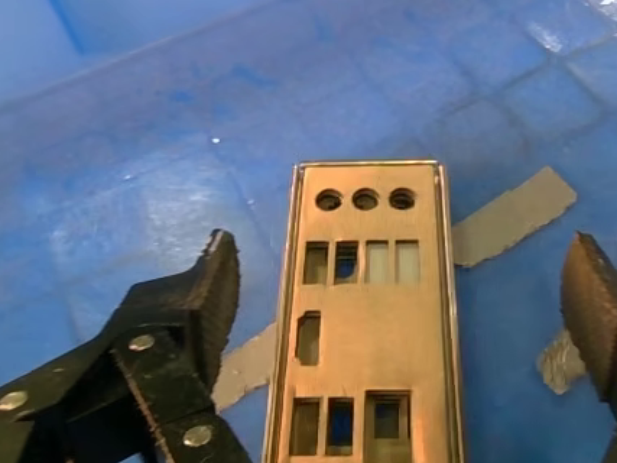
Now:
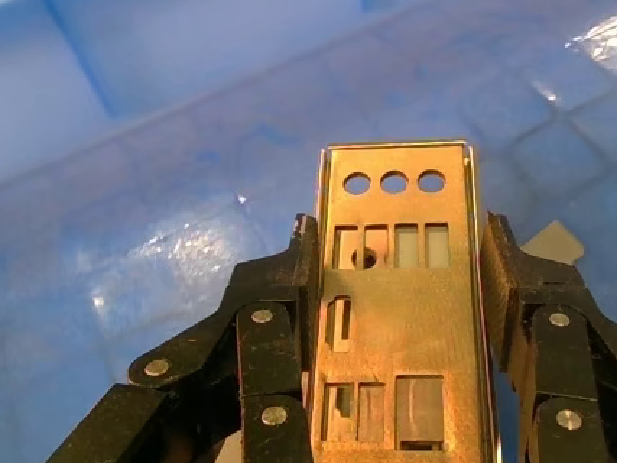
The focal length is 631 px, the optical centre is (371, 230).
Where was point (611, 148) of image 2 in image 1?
[608, 94]
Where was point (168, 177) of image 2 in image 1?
[138, 117]
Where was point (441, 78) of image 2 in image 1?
[430, 22]
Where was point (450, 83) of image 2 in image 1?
[439, 26]
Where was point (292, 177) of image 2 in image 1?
[270, 119]
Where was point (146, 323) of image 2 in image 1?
[109, 265]
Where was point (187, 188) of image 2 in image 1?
[157, 129]
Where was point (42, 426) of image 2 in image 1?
out of view
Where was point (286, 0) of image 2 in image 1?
out of view
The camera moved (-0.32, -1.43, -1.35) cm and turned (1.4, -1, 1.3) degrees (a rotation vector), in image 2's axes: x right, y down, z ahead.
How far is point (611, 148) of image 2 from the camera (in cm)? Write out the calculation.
In image 1: (608, 94)
Lens distortion: small
With the camera's turn undone = (608, 94) rotated by (-1.4, 1, -1.3) degrees = (616, 104)
Disparity in y = 104 - 148 = -44 px
Pixels from centre = 104 - 230 = -126 px
Depth = (focal length * move down - pixels from centre * move ahead) / disparity = (631 * (-1.43) - (-126) * (-1.35)) / (-44) = (-902.33 - 170.1) / (-44) = -1072.43 / (-44) = 24.4 cm
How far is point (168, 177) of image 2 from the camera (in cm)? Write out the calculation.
In image 1: (138, 117)
Lens distortion: small
With the camera's turn undone = (138, 117) rotated by (-1.4, 1, -1.3) degrees = (149, 139)
Disparity in y = 139 - 177 = -38 px
Pixels from centre = 139 - 230 = -91 px
Depth = (focal length * move down - pixels from centre * move ahead) / disparity = (631 * (-1.43) - (-91) * (-1.35)) / (-38) = (-902.33 - 122.85) / (-38) = -1025.18 / (-38) = 27.0 cm
